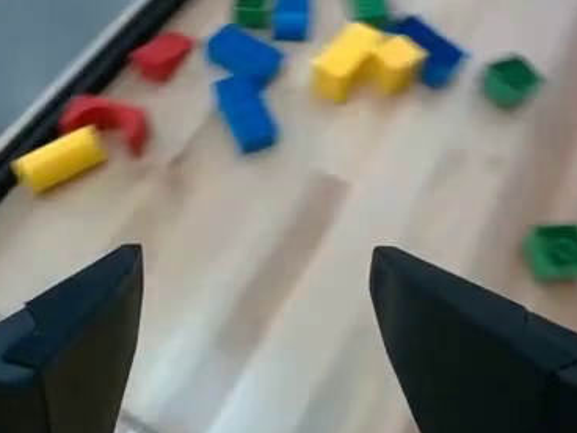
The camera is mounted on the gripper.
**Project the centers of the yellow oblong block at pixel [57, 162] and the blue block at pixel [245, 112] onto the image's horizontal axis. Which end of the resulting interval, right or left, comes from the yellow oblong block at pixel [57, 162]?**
left

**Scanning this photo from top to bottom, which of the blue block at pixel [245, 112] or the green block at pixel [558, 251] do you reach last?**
the green block

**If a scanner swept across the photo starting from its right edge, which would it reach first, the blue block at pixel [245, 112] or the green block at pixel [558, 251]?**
the green block

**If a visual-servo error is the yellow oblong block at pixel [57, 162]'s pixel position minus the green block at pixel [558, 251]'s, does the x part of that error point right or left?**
left

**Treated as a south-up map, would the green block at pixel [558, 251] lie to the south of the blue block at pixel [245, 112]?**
no

